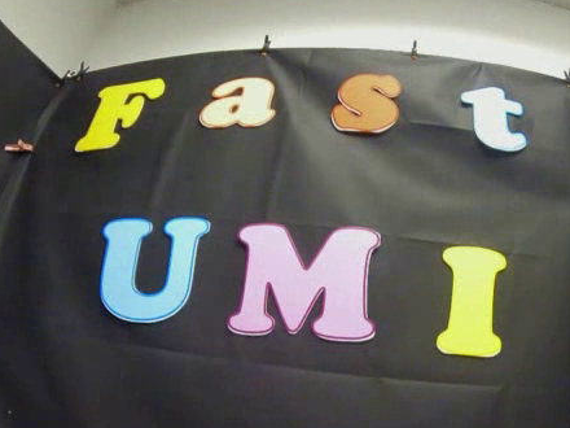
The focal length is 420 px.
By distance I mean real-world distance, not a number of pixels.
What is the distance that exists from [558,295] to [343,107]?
2.712 ft

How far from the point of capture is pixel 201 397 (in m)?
0.933

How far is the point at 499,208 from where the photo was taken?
3.213 ft

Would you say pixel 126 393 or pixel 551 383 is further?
pixel 126 393

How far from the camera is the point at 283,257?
1.023 m

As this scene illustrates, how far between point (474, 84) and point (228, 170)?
0.766 m

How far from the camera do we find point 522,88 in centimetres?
109.9

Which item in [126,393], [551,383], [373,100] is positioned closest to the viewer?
[551,383]

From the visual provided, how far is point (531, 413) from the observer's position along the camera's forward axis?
30.25 inches

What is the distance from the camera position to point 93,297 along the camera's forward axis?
3.461 feet

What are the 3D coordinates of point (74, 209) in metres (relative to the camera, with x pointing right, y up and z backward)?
(-0.635, 0.059, -1.132)

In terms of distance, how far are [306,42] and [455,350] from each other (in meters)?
1.169

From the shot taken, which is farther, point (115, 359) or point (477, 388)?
point (115, 359)

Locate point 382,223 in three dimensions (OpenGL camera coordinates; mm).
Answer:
(240, -26, -1017)

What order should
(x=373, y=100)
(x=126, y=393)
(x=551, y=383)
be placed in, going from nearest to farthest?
(x=551, y=383) < (x=126, y=393) < (x=373, y=100)

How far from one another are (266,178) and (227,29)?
2.467 feet

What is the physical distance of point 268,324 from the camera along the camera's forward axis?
969mm

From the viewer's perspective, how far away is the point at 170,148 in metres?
1.161

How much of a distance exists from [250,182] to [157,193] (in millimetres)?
262

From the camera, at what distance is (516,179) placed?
1002 millimetres

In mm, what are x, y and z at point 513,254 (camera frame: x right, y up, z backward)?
(563, -99, -925)

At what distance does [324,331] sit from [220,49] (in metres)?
1.093

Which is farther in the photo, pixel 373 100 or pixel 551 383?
pixel 373 100
